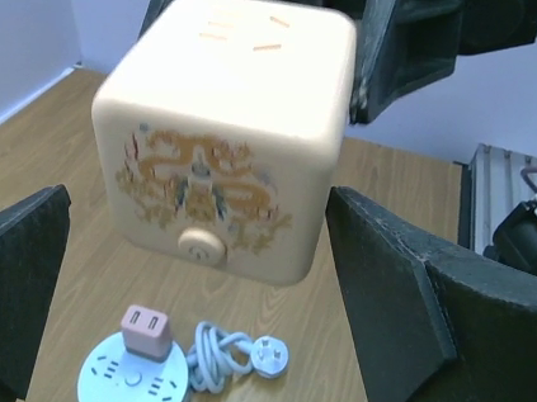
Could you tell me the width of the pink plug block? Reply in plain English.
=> I'd estimate 49 millimeters.
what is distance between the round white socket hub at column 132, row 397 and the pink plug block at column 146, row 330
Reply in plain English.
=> Straight line: 60 millimeters.
